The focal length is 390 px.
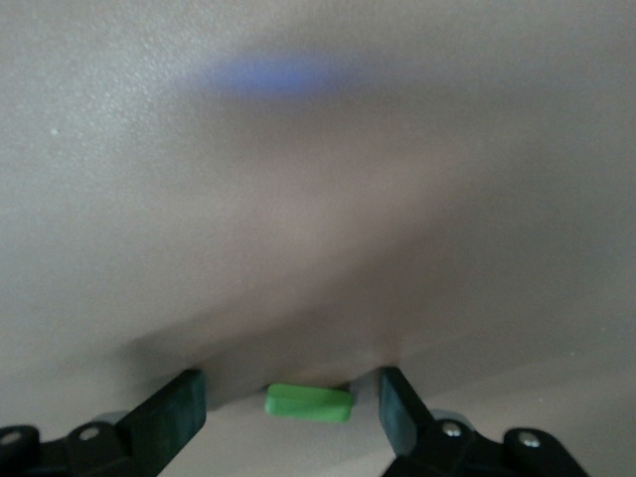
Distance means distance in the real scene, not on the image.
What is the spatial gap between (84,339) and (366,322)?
0.100m

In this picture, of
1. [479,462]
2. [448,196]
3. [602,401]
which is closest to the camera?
[479,462]

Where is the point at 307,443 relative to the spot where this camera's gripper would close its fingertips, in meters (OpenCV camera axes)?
(0.006, 0.023, -0.008)

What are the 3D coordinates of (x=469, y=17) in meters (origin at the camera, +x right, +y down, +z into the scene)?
(0.041, -0.061, 0.105)

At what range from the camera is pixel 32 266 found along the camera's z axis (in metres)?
0.125

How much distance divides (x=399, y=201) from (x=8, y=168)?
0.392 feet

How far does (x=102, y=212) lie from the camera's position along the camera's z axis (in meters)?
0.120

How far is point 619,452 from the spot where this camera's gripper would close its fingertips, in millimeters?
142

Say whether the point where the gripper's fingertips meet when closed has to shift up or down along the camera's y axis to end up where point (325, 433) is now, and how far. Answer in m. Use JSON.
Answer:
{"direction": "down", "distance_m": 0.018}

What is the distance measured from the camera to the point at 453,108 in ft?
0.371

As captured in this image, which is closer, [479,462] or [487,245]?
[479,462]

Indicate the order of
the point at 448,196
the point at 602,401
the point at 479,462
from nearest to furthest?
the point at 479,462 → the point at 448,196 → the point at 602,401

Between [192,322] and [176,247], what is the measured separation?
2.8cm

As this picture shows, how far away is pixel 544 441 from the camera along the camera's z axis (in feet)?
0.332

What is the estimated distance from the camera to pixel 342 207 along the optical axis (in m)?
0.122

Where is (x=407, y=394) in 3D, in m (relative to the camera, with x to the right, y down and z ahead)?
(0.029, 0.051, 0.127)

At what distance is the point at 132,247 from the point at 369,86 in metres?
0.089

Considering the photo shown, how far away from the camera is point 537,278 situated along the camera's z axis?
5.26 inches

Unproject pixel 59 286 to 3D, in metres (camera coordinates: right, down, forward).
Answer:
(-0.088, 0.016, 0.128)

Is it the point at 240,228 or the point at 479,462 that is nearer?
the point at 479,462

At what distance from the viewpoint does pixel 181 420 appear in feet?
0.417

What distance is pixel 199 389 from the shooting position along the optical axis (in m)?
0.145

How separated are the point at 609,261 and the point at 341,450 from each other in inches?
4.89

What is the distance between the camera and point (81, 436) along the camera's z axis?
0.344 feet

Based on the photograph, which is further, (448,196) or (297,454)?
(297,454)

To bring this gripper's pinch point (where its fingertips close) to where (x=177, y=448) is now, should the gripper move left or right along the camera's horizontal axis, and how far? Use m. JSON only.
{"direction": "left", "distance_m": 0.035}

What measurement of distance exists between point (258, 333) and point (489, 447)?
7.9 cm
